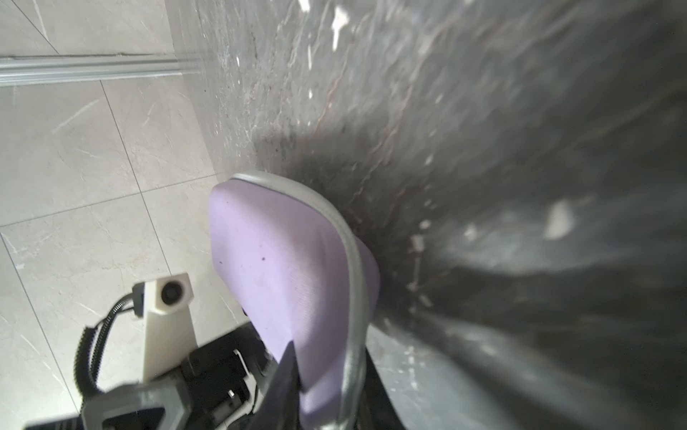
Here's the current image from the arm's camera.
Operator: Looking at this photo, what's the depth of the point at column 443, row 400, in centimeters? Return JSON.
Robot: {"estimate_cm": 9.3}
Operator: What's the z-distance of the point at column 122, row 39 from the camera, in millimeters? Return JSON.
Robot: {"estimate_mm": 528}
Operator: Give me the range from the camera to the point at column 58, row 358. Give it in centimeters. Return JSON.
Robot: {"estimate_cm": 52.9}
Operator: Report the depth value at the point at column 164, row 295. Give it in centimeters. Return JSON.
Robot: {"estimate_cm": 22.2}
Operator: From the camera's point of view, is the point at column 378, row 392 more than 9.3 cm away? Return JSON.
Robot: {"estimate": false}
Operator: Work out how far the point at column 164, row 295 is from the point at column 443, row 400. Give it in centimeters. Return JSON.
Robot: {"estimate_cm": 23.5}
